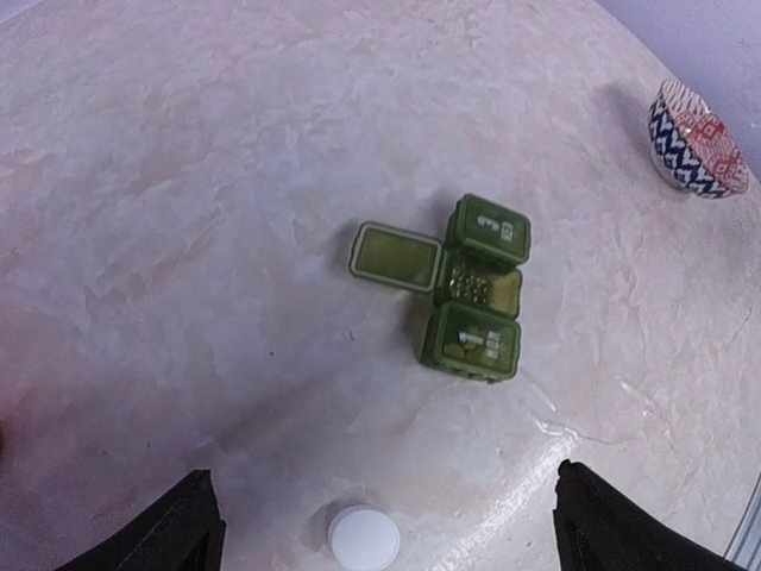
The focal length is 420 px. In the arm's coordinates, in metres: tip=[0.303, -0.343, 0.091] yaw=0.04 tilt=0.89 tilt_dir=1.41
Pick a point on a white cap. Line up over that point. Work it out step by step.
White cap: pixel (363, 535)
Where the gripper would land: (341, 478)
Gap right in the image ≈ 0.007 m
Gap up in the image ≈ -0.023 m
Image right, in the arm's axes = (cos(yaw), sin(yaw)) = (cos(0.04), sin(0.04)) = (0.999, 0.040)
Image up, in the arm's axes = (-sin(yaw), cos(yaw)) = (-0.040, 0.999)
Move = gap right × image right + gap up × image up = 0.007 × (0.999, 0.040) + (-0.023) × (-0.040, 0.999) = (0.008, -0.023) m
Goal = tip + move = (0.303, -0.343) + (0.008, -0.023) = (0.311, -0.366) m
Distance to move = √(0.008² + (-0.023)²) = 0.024 m
Lined up already (within 0.02 m)? 0.024 ≥ 0.02, so no
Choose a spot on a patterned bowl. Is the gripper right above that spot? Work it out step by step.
Patterned bowl: pixel (696, 155)
Where the gripper would land: (341, 478)
Gap right in the image ≈ 0.247 m
Gap up in the image ≈ 0.191 m
Image right, in the arm's axes = (cos(yaw), sin(yaw)) = (cos(0.04), sin(0.04)) = (0.999, 0.040)
Image up, in the arm's axes = (-sin(yaw), cos(yaw)) = (-0.040, 0.999)
Move = gap right × image right + gap up × image up = 0.247 × (0.999, 0.040) + 0.191 × (-0.040, 0.999) = (0.239, 0.201) m
Goal = tip + move = (0.303, -0.343) + (0.239, 0.201) = (0.542, -0.142) m
Distance to move = √(0.239² + 0.201²) = 0.312 m
Lined up (within 0.02 m)? 0.312 ≥ 0.02, so no
